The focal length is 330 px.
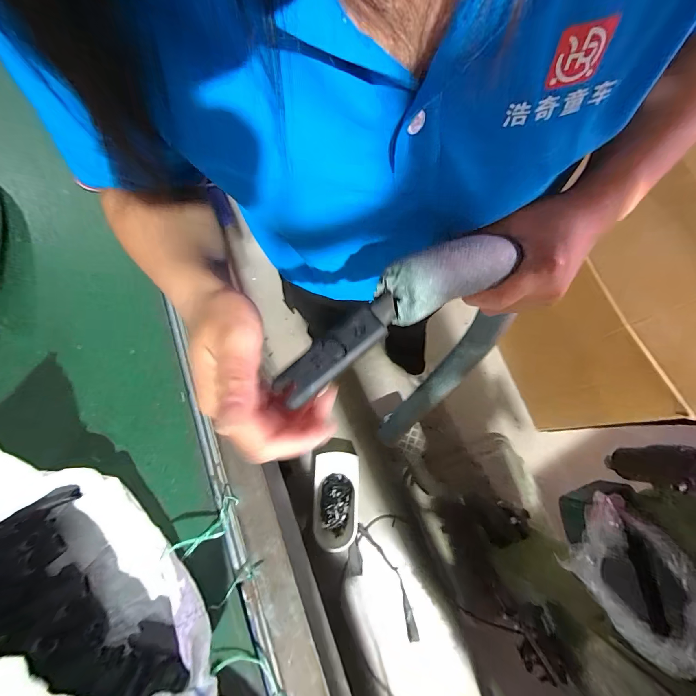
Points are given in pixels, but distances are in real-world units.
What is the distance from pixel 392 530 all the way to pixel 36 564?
102.2cm

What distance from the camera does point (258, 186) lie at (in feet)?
0.69

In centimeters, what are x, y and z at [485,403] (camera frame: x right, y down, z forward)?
(53.4, 21.6, 127.1)

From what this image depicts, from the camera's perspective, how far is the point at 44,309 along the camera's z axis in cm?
56.2

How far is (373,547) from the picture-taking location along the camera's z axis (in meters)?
1.12

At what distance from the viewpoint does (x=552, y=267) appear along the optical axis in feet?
0.81

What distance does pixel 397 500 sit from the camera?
4.031 ft

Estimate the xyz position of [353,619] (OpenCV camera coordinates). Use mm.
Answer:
(19, 914, 1101)

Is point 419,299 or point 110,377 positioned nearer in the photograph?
point 419,299

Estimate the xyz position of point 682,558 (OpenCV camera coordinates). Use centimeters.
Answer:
(37.9, 23.9, 37.1)

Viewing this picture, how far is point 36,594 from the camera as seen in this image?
37.3 cm

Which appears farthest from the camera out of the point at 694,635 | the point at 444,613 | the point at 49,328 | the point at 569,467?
the point at 569,467

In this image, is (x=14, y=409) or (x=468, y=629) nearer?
(x=14, y=409)

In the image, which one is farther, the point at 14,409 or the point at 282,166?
the point at 14,409

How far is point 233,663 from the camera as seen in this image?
379 millimetres

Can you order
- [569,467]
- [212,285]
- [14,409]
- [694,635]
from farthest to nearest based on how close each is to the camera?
[569,467], [14,409], [694,635], [212,285]

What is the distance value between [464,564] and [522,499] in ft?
0.93

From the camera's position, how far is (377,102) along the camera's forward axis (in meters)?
0.17

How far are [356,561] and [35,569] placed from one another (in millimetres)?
959

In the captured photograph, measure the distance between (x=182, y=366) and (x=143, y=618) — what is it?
30.7 cm

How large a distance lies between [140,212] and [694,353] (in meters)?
0.94

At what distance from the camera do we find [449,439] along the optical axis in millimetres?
1196

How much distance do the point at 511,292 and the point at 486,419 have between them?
3.674ft
